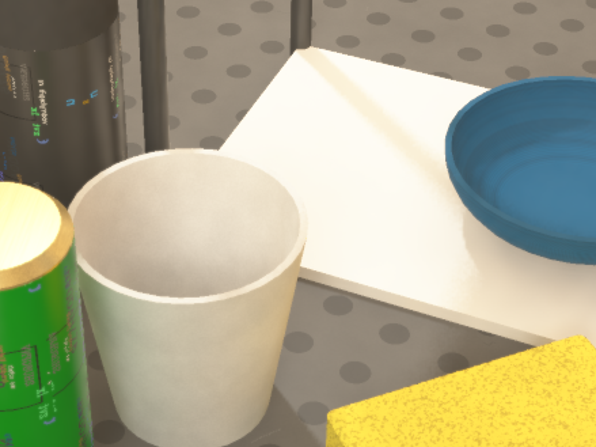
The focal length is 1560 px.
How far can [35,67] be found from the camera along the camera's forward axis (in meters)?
0.609

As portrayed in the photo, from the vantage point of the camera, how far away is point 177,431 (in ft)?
1.936

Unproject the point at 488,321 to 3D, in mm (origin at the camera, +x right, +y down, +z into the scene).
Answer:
(78, 40, 651)

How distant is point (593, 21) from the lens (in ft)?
2.769

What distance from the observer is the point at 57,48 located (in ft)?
1.987

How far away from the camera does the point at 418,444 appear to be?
22.34 inches

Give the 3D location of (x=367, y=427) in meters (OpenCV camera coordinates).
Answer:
(0.025, 0.074, 0.573)

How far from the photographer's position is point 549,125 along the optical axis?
733 mm

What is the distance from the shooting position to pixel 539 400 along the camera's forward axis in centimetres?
58.6

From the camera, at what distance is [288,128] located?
75.3 centimetres

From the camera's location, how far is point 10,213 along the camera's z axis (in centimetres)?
49.7
